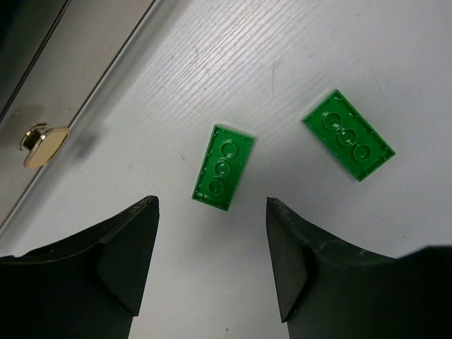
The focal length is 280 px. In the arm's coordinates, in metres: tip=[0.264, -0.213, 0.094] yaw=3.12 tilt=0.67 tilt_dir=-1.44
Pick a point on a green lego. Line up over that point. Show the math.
Green lego: at (346, 133)
Going straight down, the gripper lands at: (226, 172)
Gap right in the picture ≈ 0.088 m
Gap up in the picture ≈ 0.032 m
Picture right, in the arm's axes = (cos(yaw), sin(yaw)) = (cos(3.12), sin(3.12)) = (-1.000, 0.022)
Picture up, in the arm's axes = (-sin(yaw), cos(yaw)) = (-0.022, -1.000)
Move = gap right × picture right + gap up × picture up = 0.088 × (-1.000, 0.022) + 0.032 × (-0.022, -1.000) = (-0.089, -0.030) m
New position = tip + move = (0.264, -0.213) + (-0.089, -0.030) = (0.175, -0.243) m
Distance to move = √((-0.089)² + (-0.030)²) = 0.094 m
Lined up before the move (within 0.02 m)? 0.094 ≥ 0.02, so no
